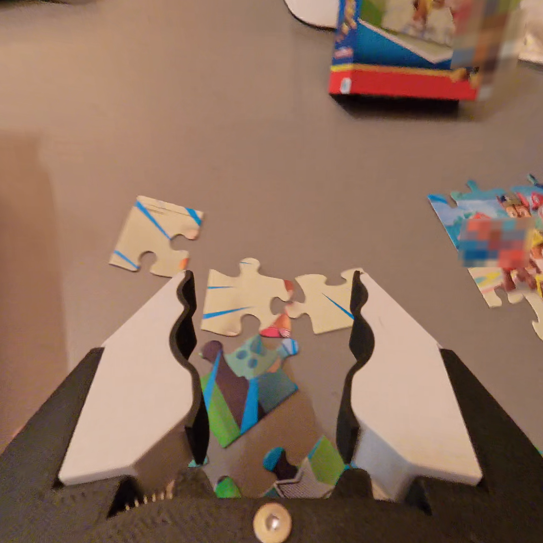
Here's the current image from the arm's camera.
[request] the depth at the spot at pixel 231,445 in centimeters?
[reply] Its depth is about 17.1cm.
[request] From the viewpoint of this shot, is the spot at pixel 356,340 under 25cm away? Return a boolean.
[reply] true
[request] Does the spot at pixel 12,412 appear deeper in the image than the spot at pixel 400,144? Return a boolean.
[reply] false
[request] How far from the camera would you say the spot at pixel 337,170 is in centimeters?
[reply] It's 30.0cm away.
